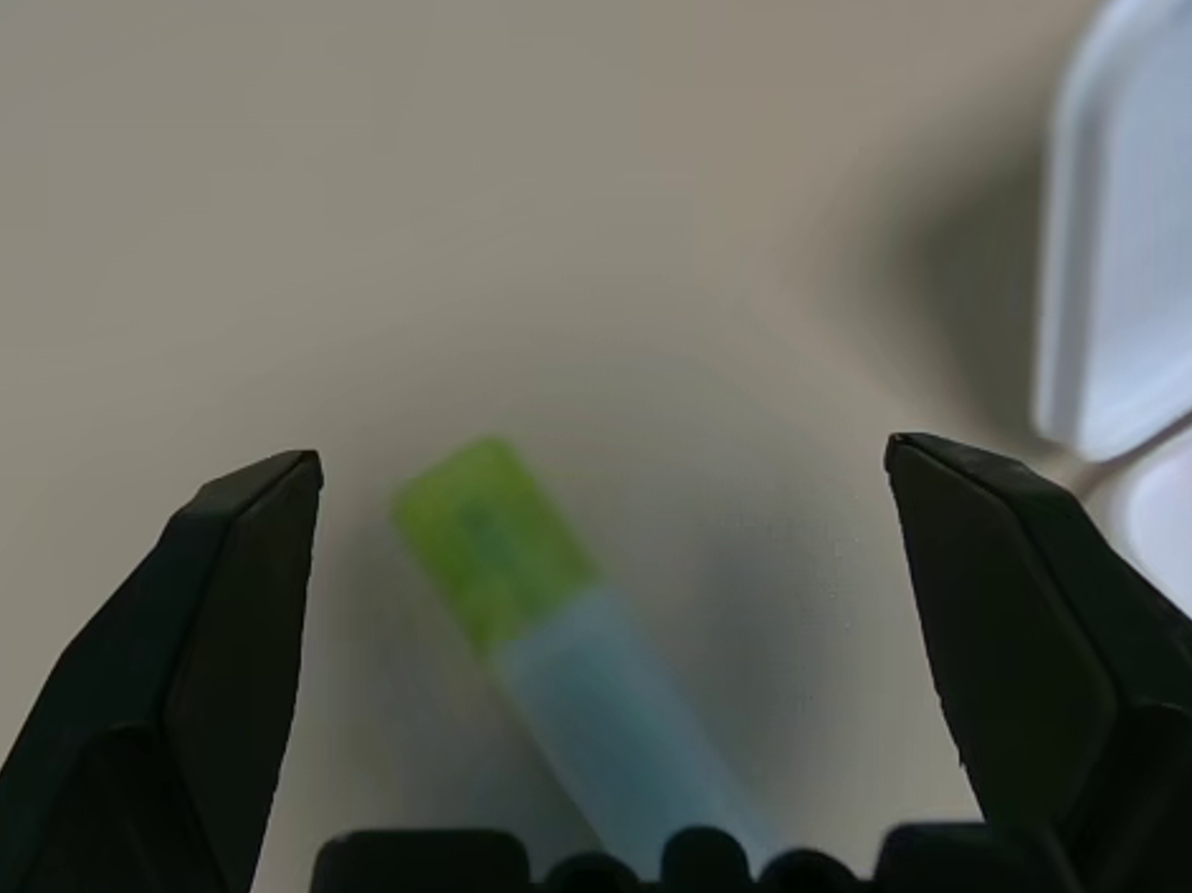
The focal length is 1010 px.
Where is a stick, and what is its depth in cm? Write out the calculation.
Position in the image: (598, 704)
Edges: (515, 714), (639, 635)
Size in pixels = √((639 − 515)² + (714 − 635)²) = 147 px
Physical size ≈ 2.6 cm
Depth = focal length × physical size ÷ size in pixels = 1010 × 2.6 ÷ 147 = 17.9 cm
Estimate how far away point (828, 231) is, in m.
0.212
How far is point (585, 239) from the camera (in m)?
0.215
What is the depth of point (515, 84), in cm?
23.1
